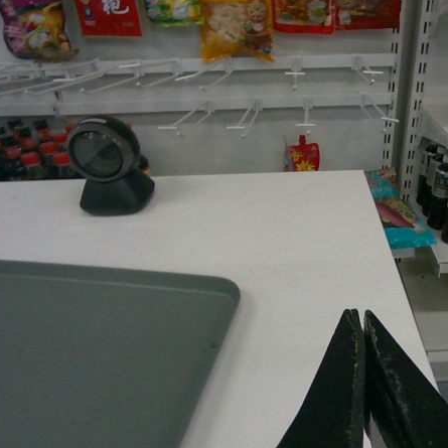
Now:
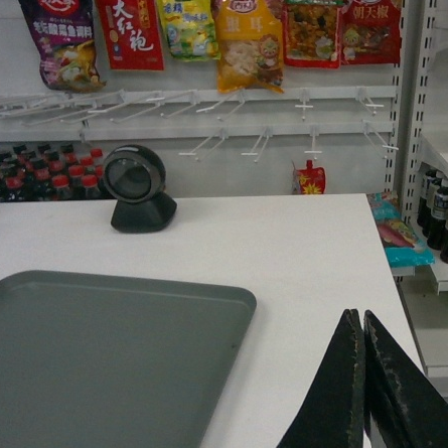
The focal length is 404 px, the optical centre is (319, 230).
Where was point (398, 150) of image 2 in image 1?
[397, 124]
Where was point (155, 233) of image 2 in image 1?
[130, 215]
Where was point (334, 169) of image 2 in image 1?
[329, 145]
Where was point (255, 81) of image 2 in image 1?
[242, 48]
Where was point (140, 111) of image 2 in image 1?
[116, 81]
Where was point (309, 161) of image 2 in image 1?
[302, 136]
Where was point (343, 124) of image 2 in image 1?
[338, 96]
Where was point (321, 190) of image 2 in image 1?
[315, 167]
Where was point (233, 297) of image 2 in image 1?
[214, 288]
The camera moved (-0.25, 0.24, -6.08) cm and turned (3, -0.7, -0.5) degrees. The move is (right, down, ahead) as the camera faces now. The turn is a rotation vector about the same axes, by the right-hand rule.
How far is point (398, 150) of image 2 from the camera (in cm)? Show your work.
Match in image 1: (397, 124)
Lens distortion: small
With the camera's turn undone = (397, 124) rotated by (-3, 0.7, 0.5) degrees = (402, 147)
Disparity in x = 402 − 398 = 4 px, too small to triangulate
Depth ≈ 119.8 cm
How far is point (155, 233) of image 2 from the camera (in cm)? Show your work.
Match in image 1: (130, 215)
Lens distortion: small
With the camera's turn undone = (130, 215) rotated by (-3, 0.7, 0.5) degrees = (136, 235)
Disparity in x = 136 − 155 = -19 px
Pixels from centre = 136 − 319 = -183 px
Depth = (focal length × move right − pixels from centre × move ahead) ÷ disparity = (404 × (-0.25) − (-183) × (-6.08)) ÷ (-19) = (-101 − 1112.64) ÷ (-19) = -1213.64 ÷ (-19) = 63.9 cm
